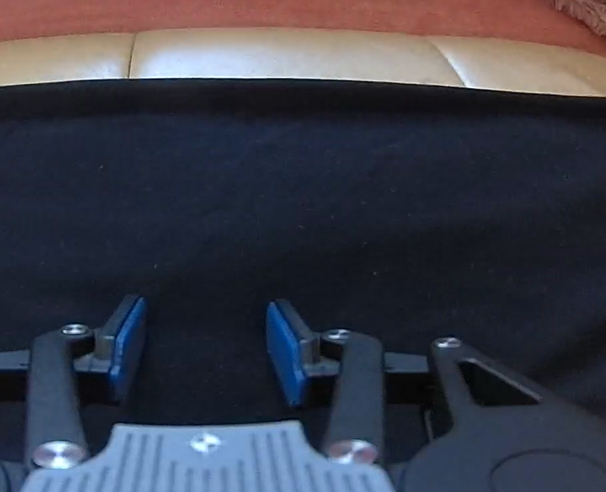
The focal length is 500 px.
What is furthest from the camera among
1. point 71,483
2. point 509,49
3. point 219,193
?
point 509,49

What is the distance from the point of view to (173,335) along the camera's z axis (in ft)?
0.471

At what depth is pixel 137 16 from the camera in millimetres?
282

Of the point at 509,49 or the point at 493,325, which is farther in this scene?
the point at 509,49

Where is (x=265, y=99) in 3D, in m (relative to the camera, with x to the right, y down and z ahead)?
(-0.017, -0.070, 0.230)

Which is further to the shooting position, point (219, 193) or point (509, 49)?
point (509, 49)

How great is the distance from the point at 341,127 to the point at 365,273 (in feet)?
0.257

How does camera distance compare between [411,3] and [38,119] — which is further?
[411,3]

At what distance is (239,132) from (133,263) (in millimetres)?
89

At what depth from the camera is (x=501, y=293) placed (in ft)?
0.595

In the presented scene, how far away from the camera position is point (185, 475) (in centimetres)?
5.4

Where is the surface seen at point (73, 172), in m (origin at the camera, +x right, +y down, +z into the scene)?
(-0.098, -0.031, 0.195)

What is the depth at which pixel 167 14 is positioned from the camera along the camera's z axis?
0.937ft

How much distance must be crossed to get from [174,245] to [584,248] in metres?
0.170

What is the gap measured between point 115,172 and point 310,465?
0.561 ft

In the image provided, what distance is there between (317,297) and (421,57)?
188mm

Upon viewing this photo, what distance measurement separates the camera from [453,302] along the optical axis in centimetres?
18.0

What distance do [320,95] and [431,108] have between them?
0.058 metres

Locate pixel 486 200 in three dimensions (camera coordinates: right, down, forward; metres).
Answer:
(0.080, -0.018, 0.204)

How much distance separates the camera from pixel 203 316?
148mm

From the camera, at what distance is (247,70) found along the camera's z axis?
0.256 metres

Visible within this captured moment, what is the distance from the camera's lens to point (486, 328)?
17.3 cm

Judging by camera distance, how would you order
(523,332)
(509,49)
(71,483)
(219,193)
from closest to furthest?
(71,483) < (523,332) < (219,193) < (509,49)
